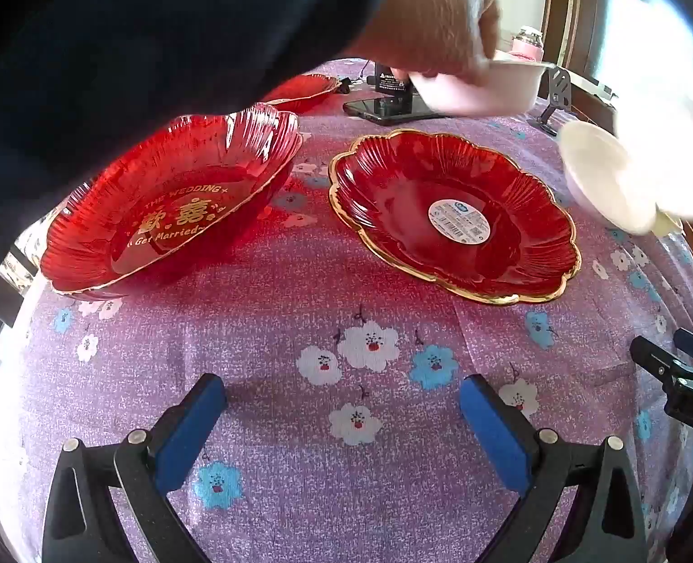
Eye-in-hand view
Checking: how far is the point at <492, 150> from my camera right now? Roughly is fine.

0.18 metres.

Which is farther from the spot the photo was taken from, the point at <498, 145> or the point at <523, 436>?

The point at <498, 145>.

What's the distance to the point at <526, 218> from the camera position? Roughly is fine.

0.17 metres.

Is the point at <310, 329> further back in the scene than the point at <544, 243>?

No.

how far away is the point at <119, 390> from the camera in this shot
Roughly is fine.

0.10 metres.

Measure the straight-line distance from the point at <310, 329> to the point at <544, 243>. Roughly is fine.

0.15 metres.

